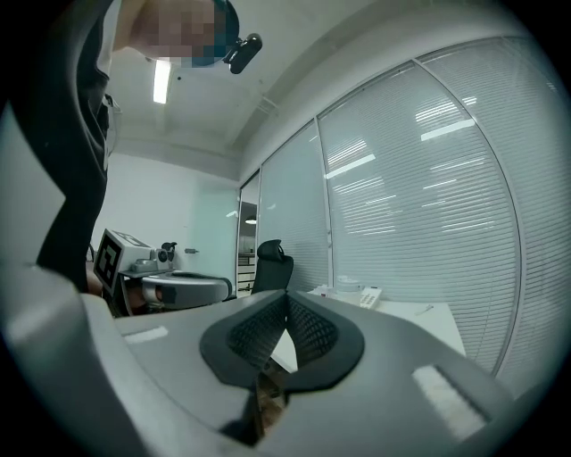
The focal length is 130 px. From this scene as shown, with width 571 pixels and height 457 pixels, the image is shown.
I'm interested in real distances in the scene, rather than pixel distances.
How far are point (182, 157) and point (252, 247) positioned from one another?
226.7cm

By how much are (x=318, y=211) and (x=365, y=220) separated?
0.381 metres

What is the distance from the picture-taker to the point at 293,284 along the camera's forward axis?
1.162 metres

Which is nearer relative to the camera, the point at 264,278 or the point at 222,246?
the point at 264,278

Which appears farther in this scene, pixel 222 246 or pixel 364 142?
pixel 222 246

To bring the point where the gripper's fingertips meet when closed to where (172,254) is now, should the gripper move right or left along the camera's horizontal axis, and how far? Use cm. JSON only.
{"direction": "left", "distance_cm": 165.2}

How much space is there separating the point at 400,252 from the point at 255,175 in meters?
2.267

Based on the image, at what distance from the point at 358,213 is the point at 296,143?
1.092 metres

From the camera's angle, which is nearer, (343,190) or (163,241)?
(343,190)

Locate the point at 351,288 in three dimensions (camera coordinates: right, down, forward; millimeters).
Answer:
(206, 210, 396)

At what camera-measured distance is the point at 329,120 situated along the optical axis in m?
1.069

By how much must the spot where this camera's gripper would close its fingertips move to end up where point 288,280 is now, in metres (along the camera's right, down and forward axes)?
(0.005, 0.326, 0.770)

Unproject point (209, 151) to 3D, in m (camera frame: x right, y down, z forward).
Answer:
(-1.665, -1.537, 2.389)

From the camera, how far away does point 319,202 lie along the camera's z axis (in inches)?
41.45

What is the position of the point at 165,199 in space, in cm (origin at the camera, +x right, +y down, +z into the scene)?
(-208.5, -42.7, 180.2)

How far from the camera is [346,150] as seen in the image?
2.986 ft

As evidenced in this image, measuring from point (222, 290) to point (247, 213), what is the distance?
2.722 metres

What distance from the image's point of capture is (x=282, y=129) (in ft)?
5.414

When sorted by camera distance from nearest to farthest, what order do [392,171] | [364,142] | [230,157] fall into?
[392,171]
[364,142]
[230,157]

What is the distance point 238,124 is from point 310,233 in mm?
2522

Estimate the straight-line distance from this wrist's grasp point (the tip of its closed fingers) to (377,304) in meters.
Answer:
0.738

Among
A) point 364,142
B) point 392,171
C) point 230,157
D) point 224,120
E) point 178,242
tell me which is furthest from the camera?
point 230,157

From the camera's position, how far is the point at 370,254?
714mm

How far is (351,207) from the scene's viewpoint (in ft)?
2.776

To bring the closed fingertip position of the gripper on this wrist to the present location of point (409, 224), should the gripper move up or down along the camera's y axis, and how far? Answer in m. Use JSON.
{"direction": "up", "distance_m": 0.054}

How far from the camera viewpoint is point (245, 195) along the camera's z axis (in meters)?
2.742

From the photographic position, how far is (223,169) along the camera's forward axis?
2.546 metres
